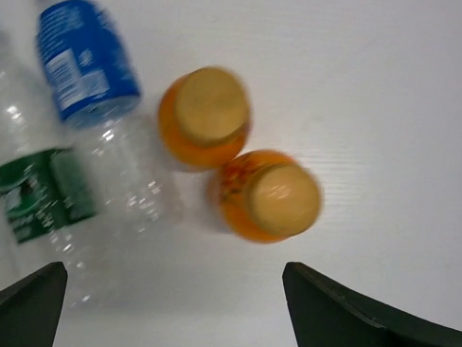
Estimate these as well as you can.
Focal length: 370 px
<question>Using top-left origin pixel coordinates, which of the dark-green-labelled bottle at (x=45, y=191) or the blue-labelled bottle at (x=83, y=62) has the maximum vertical coordinate?</question>
<answer>the dark-green-labelled bottle</answer>
<question>If the orange bottle at (x=268, y=195) is struck on the side facing away from the dark-green-labelled bottle at (x=45, y=191), which way does it get knocked from the camera's view, left or right?</question>
<answer>left</answer>
<question>Which side of the blue-labelled bottle at (x=83, y=62) is its near side to the gripper, left or right, as the camera sees it?</question>
<answer>right</answer>
<question>If the orange bottle at (x=268, y=195) were moved to the other side of the blue-labelled bottle at (x=83, y=62), which way would it travel in the picture, left or right?</question>
<answer>left</answer>
<question>If this picture were rotated 90 degrees counterclockwise, which of the blue-labelled bottle at (x=83, y=62) or the dark-green-labelled bottle at (x=45, y=191) would be further left?</question>
<answer>the blue-labelled bottle</answer>
